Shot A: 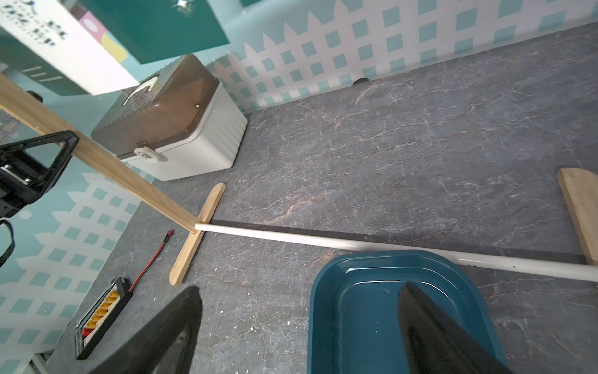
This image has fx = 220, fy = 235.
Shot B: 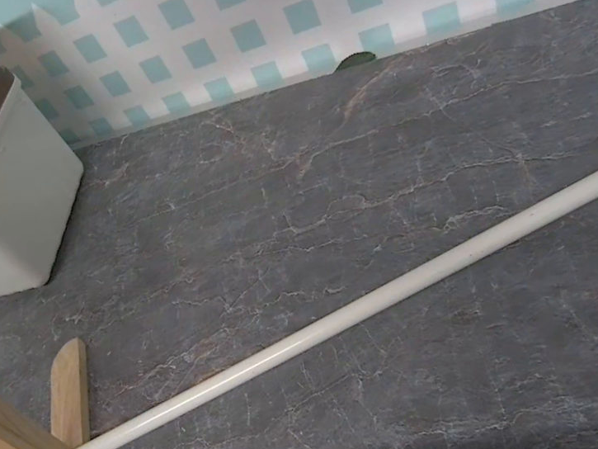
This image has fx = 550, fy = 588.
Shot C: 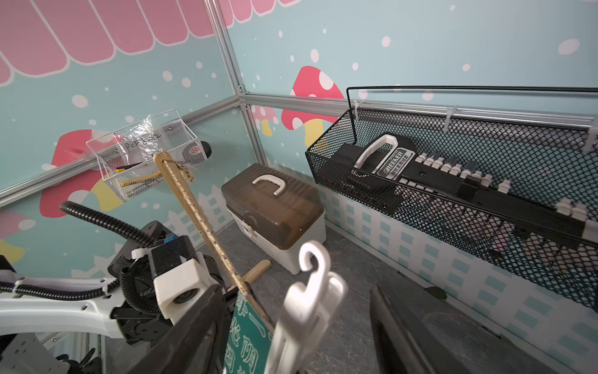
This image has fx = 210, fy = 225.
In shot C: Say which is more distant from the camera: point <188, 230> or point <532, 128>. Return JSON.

{"answer": "point <188, 230>"}

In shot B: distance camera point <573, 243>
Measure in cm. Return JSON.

{"answer_cm": 37.8}

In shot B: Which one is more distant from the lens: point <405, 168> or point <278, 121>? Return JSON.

{"answer": "point <278, 121>"}

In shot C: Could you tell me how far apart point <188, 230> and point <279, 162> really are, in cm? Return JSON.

{"answer_cm": 46.3}

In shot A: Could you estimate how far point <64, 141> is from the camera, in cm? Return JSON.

{"answer_cm": 28.4}

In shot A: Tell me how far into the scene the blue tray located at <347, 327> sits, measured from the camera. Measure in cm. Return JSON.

{"answer_cm": 28.3}

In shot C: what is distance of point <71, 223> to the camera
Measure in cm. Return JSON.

{"answer_cm": 61.9}

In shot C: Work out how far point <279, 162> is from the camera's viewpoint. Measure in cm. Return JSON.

{"answer_cm": 89.7}

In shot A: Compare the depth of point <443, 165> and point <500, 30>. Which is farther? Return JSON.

{"answer": "point <500, 30>"}

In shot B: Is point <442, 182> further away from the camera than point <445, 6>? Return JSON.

{"answer": false}

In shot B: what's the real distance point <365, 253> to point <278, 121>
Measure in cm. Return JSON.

{"answer_cm": 18.5}

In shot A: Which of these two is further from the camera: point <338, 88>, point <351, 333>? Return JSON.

{"answer": "point <338, 88>"}

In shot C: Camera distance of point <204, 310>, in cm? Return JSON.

{"answer_cm": 7.9}

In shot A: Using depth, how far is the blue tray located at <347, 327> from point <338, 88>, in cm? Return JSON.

{"answer_cm": 51.2}

